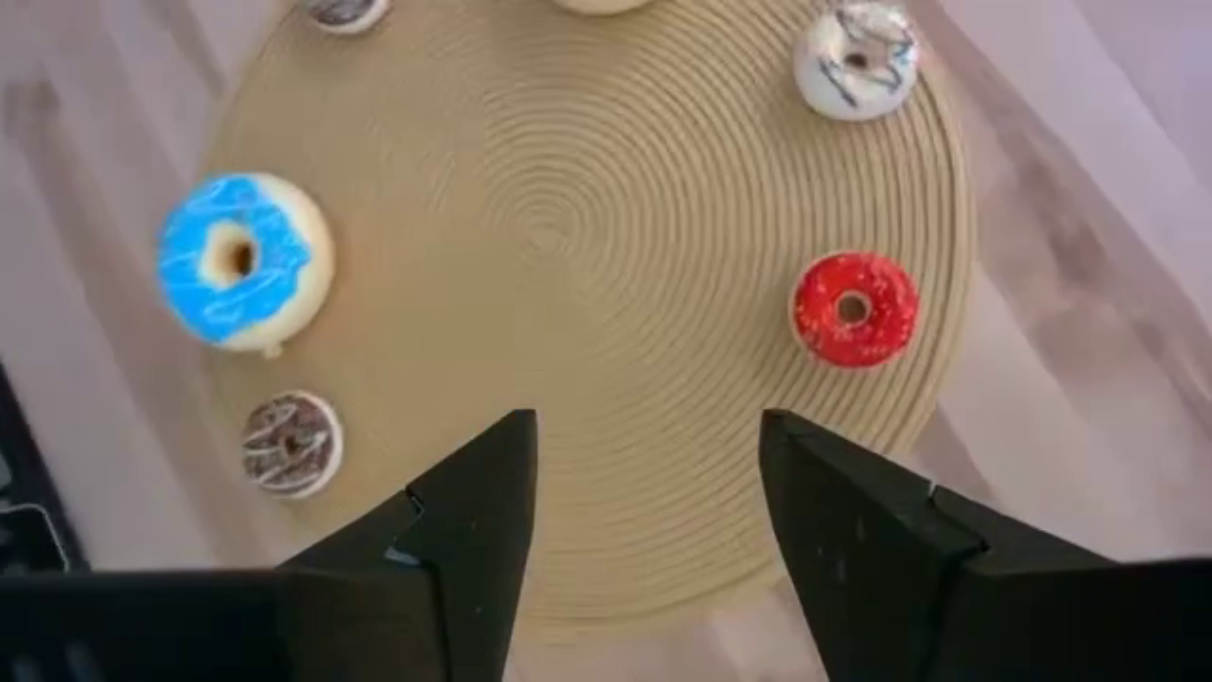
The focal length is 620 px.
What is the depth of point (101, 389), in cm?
32.0
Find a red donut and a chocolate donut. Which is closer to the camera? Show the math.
Red donut: at (856, 294), depth ~ 24.7 cm
Chocolate donut: at (292, 429), depth ~ 28.2 cm
Depths: 24.7 < 28.2
Closer: red donut
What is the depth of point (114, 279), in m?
0.322
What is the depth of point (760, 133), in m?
0.272
